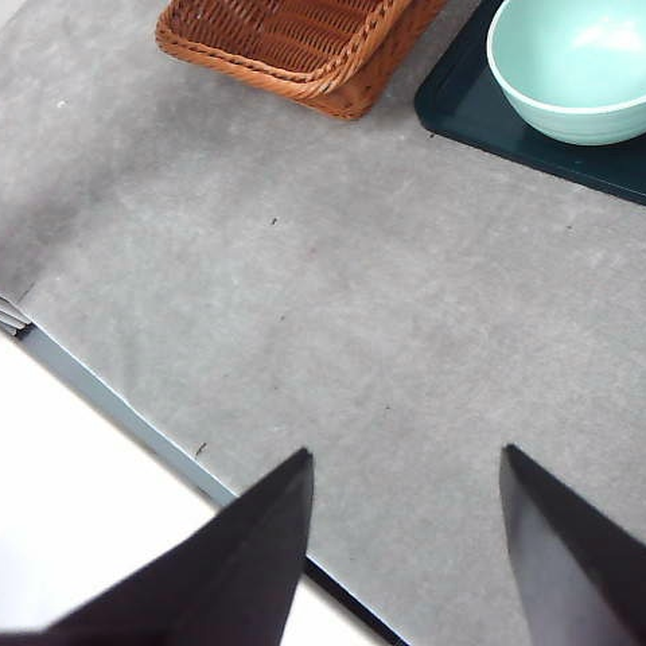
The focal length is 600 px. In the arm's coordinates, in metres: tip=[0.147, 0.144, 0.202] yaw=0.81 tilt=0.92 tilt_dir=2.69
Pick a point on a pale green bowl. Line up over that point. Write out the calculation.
Pale green bowl: at (595, 73)
Spot straight below the gripper: (551, 570)
Gap right in the image ~ 0.058 m
Gap up in the image ~ 0.279 m
Image right, in the arm's axes = (cos(yaw), sin(yaw)) = (cos(0.81), sin(0.81)) = (0.689, 0.724)
Image up, in the arm's axes = (-sin(yaw), cos(yaw)) = (-0.724, 0.689)
Move = gap right * image right + gap up * image up = 0.058 * (0.689, 0.724) + 0.279 * (-0.724, 0.689) = (-0.162, 0.234) m
Goal = tip + move = (0.147, 0.144) + (-0.162, 0.234) = (-0.015, 0.378) m
Length of the move = sqrt((-0.162)**2 + 0.234**2) = 0.285 m
Lined up to begin with (within 0.02 m)? 0.285 >= 0.02, so no
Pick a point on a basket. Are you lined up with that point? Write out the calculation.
Basket: at (343, 59)
Spot straight below the gripper: (551, 570)
Gap right in the image ~ -0.082 m
Gap up in the image ~ 0.281 m
Image right, in the arm's axes = (cos(yaw), sin(yaw)) = (cos(0.81), sin(0.81)) = (0.689, 0.724)
Image up, in the arm's axes = (-sin(yaw), cos(yaw)) = (-0.724, 0.689)
Move = gap right * image right + gap up * image up = -0.082 * (0.689, 0.724) + 0.281 * (-0.724, 0.689) = (-0.260, 0.134) m
Goal = tip + move = (0.147, 0.144) + (-0.260, 0.134) = (-0.113, 0.278) m
Length of the move = sqrt((-0.260)**2 + 0.134**2) = 0.292 m
Lined up (within 0.02 m)? 0.292 >= 0.02, so no
